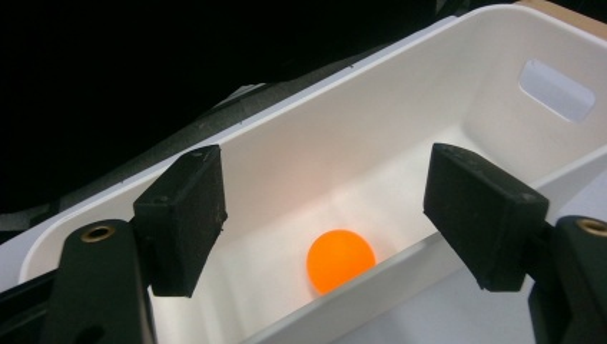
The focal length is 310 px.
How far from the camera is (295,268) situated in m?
0.220

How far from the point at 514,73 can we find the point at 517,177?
0.231ft

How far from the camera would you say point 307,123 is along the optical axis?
7.03 inches

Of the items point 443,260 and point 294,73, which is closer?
point 443,260

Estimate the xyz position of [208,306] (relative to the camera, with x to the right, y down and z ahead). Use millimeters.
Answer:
(-66, 94, 217)

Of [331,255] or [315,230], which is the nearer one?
[331,255]

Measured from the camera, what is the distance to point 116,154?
1.099m

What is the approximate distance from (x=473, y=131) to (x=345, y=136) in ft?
0.345

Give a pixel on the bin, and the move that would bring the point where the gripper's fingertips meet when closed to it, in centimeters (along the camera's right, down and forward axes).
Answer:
(401, 136), offset (6.2, -3.1, 11.1)

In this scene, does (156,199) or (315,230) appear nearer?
(156,199)

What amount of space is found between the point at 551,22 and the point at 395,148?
110 mm

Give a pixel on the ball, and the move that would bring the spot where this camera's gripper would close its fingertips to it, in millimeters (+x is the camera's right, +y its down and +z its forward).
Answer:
(341, 261), offset (17, 53, 95)

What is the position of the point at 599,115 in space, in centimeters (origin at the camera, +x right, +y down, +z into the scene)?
(14.9, -2.8, 15.5)

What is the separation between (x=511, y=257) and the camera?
0.074m

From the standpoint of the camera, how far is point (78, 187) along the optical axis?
114.1 centimetres

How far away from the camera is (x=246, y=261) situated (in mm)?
230

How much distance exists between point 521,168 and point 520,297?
84 millimetres

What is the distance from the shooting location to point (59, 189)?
1.113m

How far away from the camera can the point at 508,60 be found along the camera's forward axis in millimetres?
187
